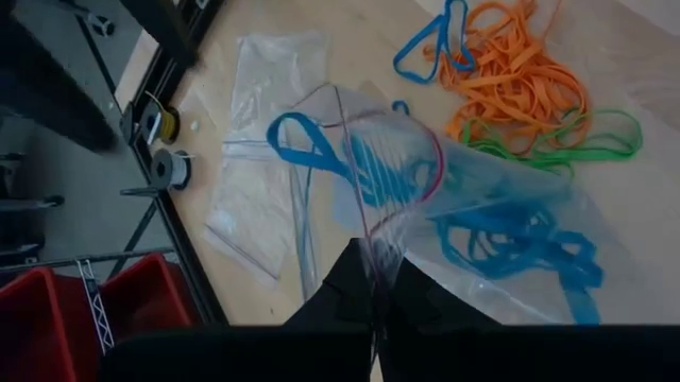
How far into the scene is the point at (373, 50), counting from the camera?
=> The camera is 14.7 inches from the point at (373, 50).
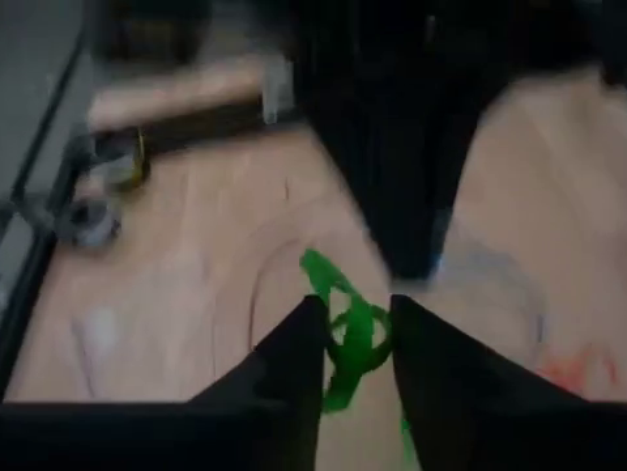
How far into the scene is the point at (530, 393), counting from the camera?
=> The camera is 2.3 inches from the point at (530, 393).
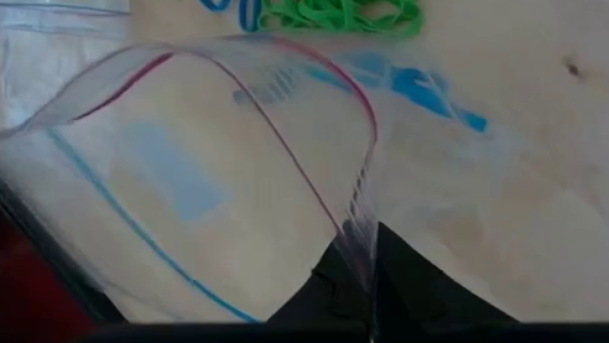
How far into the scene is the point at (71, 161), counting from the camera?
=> The camera is 17.4 inches from the point at (71, 161).
